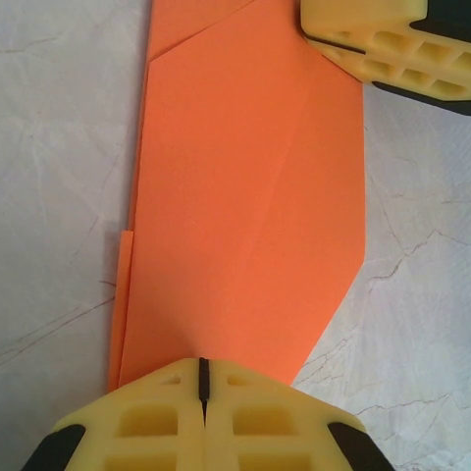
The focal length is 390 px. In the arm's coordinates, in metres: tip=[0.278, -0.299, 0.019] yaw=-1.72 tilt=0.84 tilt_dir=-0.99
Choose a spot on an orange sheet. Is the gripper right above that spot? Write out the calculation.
Orange sheet: at (247, 254)
Where the gripper would land: (191, 377)
Error right in the picture ≈ 0.019 m
Error up in the picture ≈ 0.031 m
Picture right, in the arm's axes = (cos(yaw), sin(yaw)) = (cos(-1.72), sin(-1.72)) = (-0.149, -0.989)
Picture up, in the arm's axes = (-sin(yaw), cos(yaw)) = (0.989, -0.149)
Move = error right × picture right + error up × picture up = 0.019 × (-0.149, -0.989) + 0.031 × (0.989, -0.149) = (0.028, -0.023) m
Target = tip + move = (0.278, -0.299) + (0.028, -0.023) = (0.306, -0.322) m
Distance to move = √(0.028² + (-0.023)²) = 0.036 m
Lined up (within 0.02 m)? 0.036 ≥ 0.02, so no
